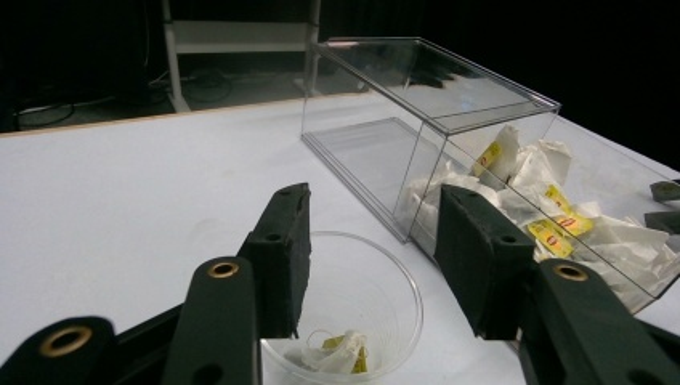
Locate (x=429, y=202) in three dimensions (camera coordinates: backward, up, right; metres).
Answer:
(-0.275, -0.008, 0.070)

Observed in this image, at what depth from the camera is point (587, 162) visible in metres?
0.296

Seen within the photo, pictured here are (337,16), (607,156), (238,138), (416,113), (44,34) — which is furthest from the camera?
(337,16)

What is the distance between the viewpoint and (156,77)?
1805 millimetres

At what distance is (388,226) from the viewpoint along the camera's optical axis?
0.309 metres

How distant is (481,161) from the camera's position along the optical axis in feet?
1.058

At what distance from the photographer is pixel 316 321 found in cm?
23.0

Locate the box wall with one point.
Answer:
(481, 172)

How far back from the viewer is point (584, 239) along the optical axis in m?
0.263

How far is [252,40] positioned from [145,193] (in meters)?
1.665

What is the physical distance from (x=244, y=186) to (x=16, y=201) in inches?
6.81

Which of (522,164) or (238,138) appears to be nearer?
(522,164)

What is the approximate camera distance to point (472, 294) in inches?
3.18

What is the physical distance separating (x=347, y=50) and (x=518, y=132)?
0.189 m

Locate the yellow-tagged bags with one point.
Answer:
[554,230]

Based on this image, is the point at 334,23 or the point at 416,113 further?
the point at 334,23

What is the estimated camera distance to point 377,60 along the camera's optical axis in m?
0.397

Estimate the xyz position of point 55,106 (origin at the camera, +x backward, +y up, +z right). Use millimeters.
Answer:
(-1560, 390, -1288)

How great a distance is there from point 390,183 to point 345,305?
0.352ft

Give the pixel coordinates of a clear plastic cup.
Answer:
(353, 308)
